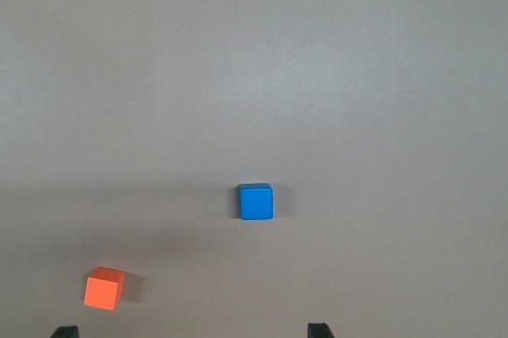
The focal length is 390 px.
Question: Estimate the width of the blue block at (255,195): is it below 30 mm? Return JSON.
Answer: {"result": false}

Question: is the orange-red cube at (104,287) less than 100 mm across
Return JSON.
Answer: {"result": true}

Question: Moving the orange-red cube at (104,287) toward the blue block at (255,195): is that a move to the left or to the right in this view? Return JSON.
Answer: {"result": "right"}

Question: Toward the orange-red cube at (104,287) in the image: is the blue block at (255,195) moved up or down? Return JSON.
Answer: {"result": "down"}

